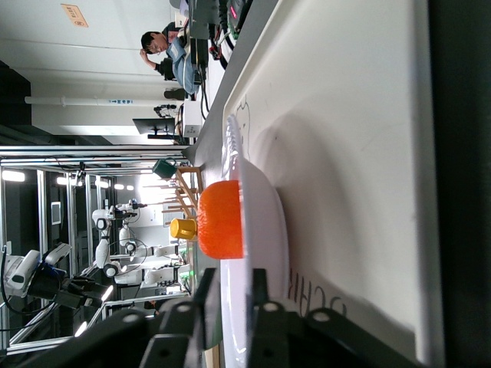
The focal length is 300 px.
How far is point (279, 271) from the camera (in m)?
0.168
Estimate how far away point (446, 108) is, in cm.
8.9
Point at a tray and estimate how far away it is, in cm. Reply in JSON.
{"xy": [345, 115], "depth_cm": 13.8}
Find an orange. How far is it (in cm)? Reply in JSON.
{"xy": [221, 220], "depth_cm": 21.7}
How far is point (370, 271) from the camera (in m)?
0.123
